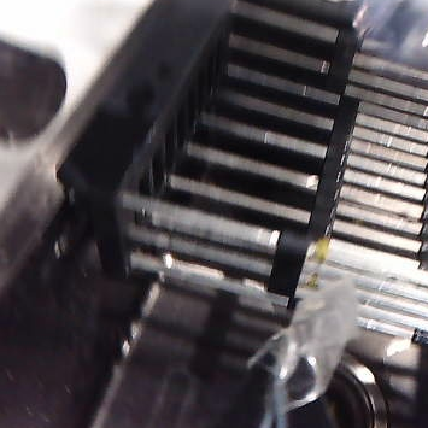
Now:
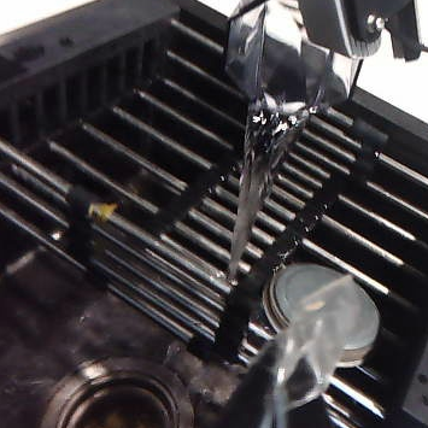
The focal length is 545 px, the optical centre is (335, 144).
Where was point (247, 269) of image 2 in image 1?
[418, 246]
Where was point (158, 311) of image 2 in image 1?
[380, 318]
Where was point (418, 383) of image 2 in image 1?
out of view
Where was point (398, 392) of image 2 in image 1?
out of view
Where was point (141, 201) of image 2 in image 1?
[288, 210]
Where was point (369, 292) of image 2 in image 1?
out of view
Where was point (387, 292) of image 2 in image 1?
out of view
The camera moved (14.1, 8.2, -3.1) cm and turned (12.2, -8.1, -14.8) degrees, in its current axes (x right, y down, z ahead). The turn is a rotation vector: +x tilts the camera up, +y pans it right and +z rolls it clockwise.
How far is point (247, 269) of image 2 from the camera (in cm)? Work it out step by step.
Same point in image 1: (418, 246)
Lens distortion: small
Without the rotation = (418, 246) rotated by (-12.2, 8.1, 14.8) degrees = (459, 408)
Shift in x = 459 - 247 = 212 px
Pixels from centre = 459 - 335 = 124 px
Depth = (focal length * move right - pixels from centre * move ahead) / shift = (545 * 14.1 - 124 * (-3.1)) / 212 = (7684.5 - (-384.4)) / 212 = 8068.9 / 212 = 38.1 cm
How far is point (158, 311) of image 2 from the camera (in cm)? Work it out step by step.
Same point in image 1: (380, 318)
Lens distortion: small
Without the rotation = (380, 318) rotated by (-12.2, 8.1, 14.8) degrees = (399, 478)
Shift in x = 399 - 158 = 241 px
Pixels from centre = 399 - 335 = 64 px
Depth = (focal length * move right - pixels from centre * move ahead) / shift = (545 * 14.1 - 64 * (-3.1)) / 241 = (7684.5 - (-198.4)) / 241 = 7882.9 / 241 = 32.7 cm
